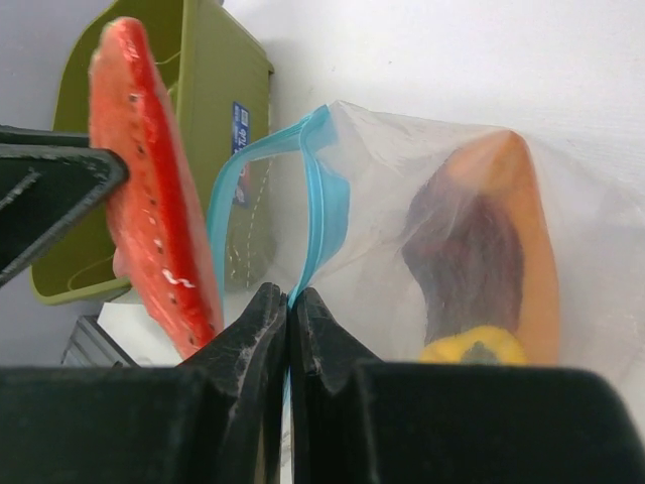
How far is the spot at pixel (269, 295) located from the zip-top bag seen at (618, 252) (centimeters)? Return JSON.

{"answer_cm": 29.5}

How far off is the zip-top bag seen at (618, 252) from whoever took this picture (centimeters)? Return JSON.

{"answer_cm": 32.1}

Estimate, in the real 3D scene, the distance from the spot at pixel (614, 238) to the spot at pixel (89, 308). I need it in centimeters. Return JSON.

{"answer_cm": 73.7}

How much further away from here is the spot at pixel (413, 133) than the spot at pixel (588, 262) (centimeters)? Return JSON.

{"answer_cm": 9.8}

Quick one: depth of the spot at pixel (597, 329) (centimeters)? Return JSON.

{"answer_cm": 31.7}

